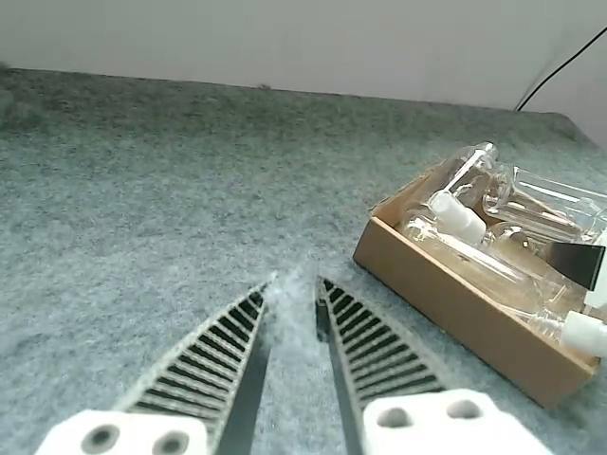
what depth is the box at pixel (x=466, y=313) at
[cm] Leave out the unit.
26.4
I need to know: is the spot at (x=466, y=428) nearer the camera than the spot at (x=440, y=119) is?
yes
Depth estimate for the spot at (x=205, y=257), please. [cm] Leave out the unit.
27.3
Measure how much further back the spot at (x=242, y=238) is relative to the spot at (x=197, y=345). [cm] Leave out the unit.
19.1
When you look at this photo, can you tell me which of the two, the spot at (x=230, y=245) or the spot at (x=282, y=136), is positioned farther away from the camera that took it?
spot at (x=282, y=136)
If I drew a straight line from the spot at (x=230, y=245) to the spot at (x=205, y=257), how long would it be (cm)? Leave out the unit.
2.1
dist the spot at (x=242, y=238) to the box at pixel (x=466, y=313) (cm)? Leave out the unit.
15.2
